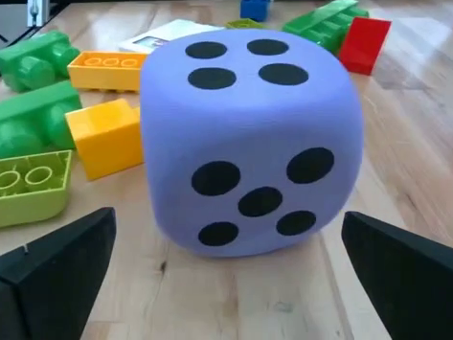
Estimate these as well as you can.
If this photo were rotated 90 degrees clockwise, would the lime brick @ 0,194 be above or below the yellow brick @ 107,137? above
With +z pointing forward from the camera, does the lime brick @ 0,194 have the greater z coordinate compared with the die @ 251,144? yes
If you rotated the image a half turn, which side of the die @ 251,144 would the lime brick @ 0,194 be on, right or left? right
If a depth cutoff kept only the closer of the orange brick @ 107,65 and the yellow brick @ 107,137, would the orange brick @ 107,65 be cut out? yes
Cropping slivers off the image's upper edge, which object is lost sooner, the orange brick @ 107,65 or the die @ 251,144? the orange brick
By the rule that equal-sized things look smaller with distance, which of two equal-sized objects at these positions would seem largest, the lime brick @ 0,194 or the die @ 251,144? the die
